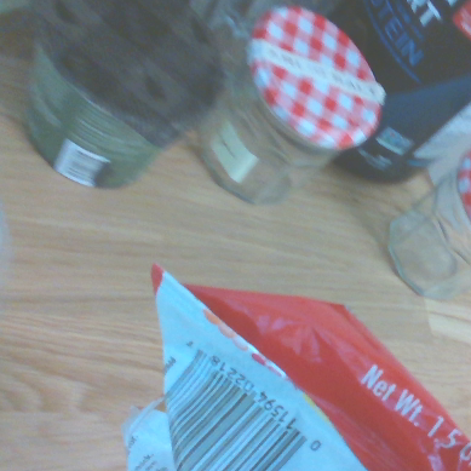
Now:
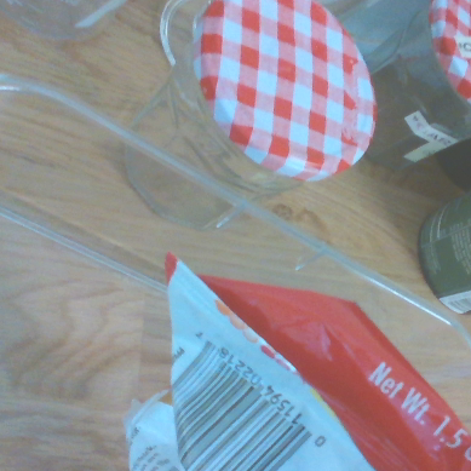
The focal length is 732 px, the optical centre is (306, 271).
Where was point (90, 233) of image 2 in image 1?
out of view
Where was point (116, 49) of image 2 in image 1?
out of view
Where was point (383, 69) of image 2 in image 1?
out of view
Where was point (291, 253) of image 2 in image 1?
out of view
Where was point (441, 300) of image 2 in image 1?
[51, 168]
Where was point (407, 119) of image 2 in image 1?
out of view
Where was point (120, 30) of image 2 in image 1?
out of view
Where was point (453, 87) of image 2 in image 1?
out of view
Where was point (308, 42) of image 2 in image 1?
out of view
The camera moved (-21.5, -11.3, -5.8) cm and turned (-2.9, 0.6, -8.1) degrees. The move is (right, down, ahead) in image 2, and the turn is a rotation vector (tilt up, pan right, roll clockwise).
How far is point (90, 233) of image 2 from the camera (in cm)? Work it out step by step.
In image 1: out of view, so can't triangulate
Depth ~ 33.1 cm
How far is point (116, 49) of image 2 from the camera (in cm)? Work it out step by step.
In image 1: out of view, so can't triangulate
Depth ~ 36.5 cm
